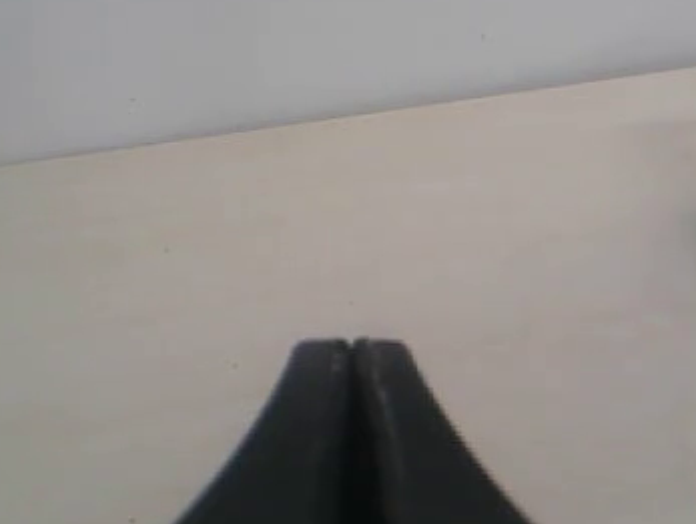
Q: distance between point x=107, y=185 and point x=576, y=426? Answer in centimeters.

Around 35.3 cm

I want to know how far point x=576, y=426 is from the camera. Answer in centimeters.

Around 41.9 cm

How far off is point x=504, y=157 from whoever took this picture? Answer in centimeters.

Around 62.5 cm

